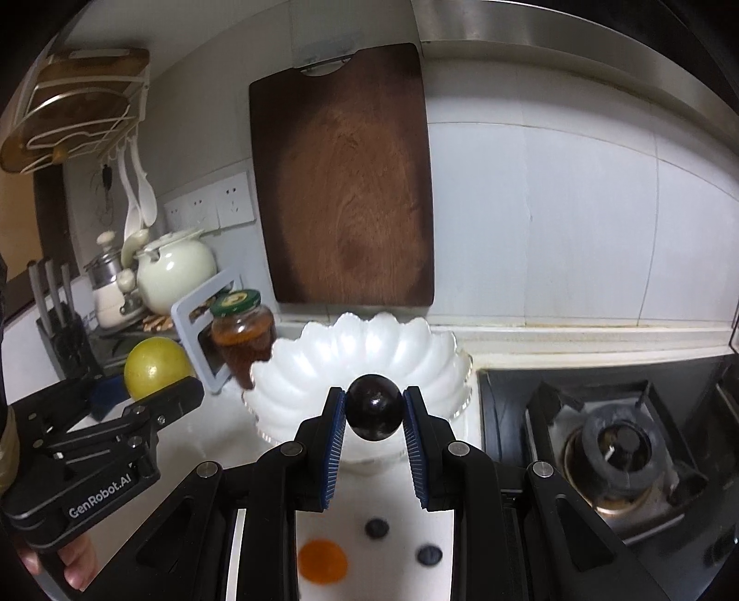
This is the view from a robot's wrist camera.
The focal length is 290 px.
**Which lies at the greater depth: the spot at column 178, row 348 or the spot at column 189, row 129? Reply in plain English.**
It would be the spot at column 189, row 129.

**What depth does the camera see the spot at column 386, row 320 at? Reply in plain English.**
461 millimetres.

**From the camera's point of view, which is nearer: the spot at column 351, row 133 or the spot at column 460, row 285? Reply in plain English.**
the spot at column 351, row 133

